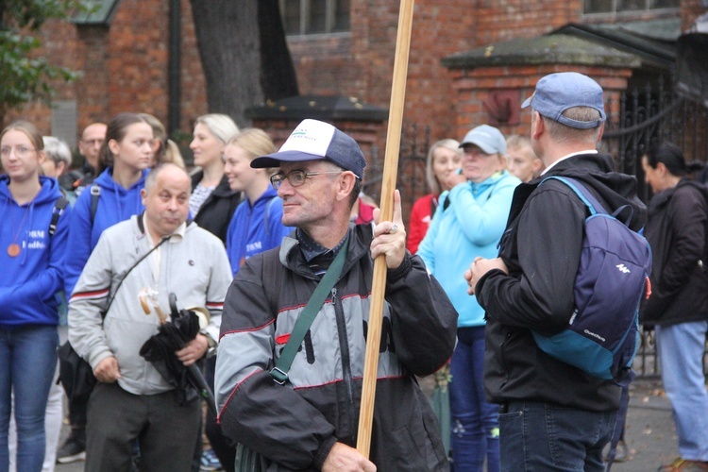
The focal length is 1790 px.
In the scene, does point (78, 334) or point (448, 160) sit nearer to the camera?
point (78, 334)

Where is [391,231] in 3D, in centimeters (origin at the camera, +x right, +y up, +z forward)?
(11, 1, 526)

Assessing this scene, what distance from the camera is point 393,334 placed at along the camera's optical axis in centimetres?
557

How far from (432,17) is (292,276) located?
20.8 meters

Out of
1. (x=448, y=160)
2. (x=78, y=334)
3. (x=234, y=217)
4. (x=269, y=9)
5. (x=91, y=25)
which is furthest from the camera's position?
(x=91, y=25)

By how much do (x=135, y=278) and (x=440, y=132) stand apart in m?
18.5

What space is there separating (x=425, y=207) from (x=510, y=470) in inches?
286

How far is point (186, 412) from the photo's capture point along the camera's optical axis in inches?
342

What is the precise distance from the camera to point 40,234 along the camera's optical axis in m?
9.63

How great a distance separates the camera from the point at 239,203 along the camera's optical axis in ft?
36.6

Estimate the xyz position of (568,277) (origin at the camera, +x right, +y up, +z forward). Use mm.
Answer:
(710, -136, 5911)

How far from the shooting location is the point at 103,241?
8.55 meters

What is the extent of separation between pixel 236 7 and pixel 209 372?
30.5 ft

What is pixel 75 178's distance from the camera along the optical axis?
1369 centimetres

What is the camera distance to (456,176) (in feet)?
38.9

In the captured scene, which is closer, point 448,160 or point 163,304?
point 163,304

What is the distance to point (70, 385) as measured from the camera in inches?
340

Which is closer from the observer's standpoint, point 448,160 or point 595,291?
point 595,291

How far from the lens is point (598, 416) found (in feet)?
20.4

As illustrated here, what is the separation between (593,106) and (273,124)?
11.0 metres

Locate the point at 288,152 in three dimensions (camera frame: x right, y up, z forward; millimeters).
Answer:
(-204, 260, 5555)

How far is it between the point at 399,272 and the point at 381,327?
7.1 inches

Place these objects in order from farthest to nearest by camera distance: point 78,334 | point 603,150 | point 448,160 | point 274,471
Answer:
point 603,150, point 448,160, point 78,334, point 274,471
